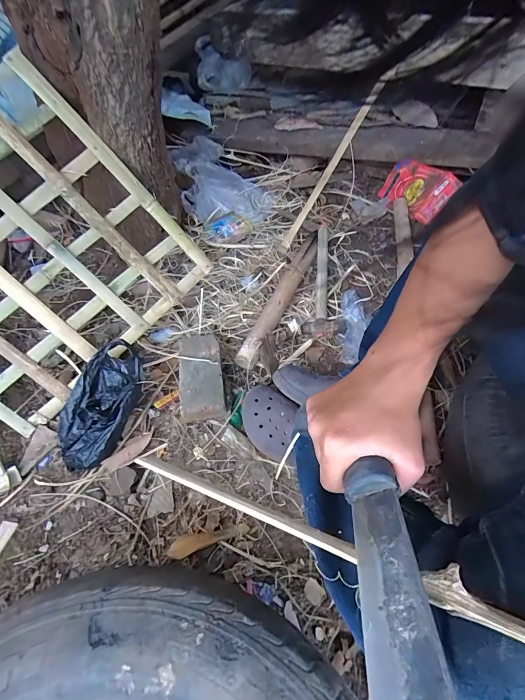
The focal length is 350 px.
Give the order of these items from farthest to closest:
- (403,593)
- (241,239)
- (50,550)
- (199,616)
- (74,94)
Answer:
(241,239) > (74,94) > (50,550) > (199,616) > (403,593)

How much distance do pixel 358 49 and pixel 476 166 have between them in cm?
55.7

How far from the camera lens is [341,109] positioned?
114.3cm

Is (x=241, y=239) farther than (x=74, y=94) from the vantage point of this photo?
Yes

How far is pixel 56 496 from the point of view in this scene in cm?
60.7

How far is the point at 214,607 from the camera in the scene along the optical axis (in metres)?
0.353

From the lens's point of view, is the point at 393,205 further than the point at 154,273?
Yes

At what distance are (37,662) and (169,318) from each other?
0.603m

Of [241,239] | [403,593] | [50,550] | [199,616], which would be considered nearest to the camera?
[403,593]

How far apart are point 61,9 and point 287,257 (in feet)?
1.966

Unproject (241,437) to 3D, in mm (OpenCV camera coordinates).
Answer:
(-38, 160, 633)

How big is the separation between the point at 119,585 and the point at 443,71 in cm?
123.2

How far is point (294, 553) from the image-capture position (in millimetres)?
547

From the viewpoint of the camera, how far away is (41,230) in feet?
2.112

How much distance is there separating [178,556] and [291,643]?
0.249 metres

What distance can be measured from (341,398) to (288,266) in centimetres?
63.0

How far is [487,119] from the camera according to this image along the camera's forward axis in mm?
925

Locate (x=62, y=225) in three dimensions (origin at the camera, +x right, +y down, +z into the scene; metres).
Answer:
(-0.540, -0.336, 0.937)

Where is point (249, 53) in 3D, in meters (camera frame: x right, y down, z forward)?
(-0.044, -0.978, 1.142)

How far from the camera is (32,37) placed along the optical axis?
0.587m

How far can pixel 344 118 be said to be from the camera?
1.117 meters

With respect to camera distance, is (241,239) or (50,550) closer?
(50,550)

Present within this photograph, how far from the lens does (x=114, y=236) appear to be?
69.7 cm
